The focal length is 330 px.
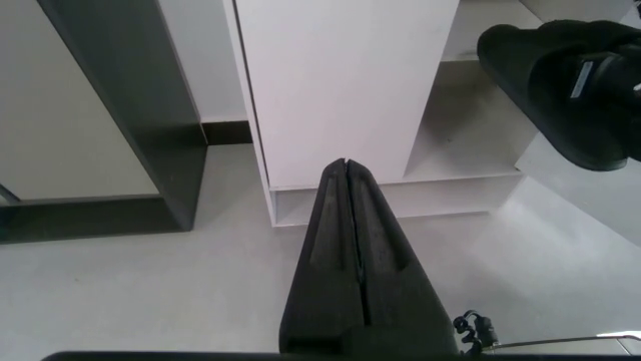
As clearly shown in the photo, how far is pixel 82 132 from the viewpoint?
39.7cm

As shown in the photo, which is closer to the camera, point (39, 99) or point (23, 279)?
point (39, 99)

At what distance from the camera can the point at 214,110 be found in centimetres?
69.1

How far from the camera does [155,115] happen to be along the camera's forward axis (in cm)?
48.4

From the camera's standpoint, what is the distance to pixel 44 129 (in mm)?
388

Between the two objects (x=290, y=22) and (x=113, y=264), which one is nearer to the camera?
(x=290, y=22)

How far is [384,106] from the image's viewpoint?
0.411 m

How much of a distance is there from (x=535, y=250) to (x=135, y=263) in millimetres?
726

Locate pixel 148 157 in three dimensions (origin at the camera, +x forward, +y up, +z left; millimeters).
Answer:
(454, 40, 239)

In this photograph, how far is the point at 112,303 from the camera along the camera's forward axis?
0.531 metres

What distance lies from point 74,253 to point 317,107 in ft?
1.700

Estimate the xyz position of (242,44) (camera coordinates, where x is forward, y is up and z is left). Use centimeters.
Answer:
(33.2, 14.5, 7.8)

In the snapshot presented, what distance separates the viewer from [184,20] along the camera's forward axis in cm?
53.8

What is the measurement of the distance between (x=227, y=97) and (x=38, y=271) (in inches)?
17.99

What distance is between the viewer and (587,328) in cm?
52.1

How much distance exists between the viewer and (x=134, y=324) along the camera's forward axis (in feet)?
1.677

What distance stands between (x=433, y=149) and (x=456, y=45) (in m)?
0.174

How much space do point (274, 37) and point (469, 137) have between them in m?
0.414

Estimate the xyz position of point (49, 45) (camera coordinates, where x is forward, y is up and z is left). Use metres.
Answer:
(0.310, 0.136, 0.260)

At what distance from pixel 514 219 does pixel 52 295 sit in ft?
2.760

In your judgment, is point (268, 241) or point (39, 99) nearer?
point (39, 99)
